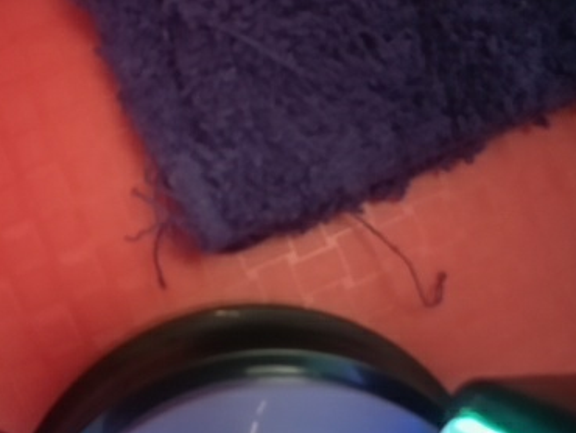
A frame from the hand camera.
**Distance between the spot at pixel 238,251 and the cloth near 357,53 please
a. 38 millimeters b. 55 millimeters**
a. 38 millimeters

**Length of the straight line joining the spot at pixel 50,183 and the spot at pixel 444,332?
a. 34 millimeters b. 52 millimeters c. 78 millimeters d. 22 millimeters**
c. 78 millimeters

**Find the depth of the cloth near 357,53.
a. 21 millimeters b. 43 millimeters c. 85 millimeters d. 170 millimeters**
c. 85 millimeters

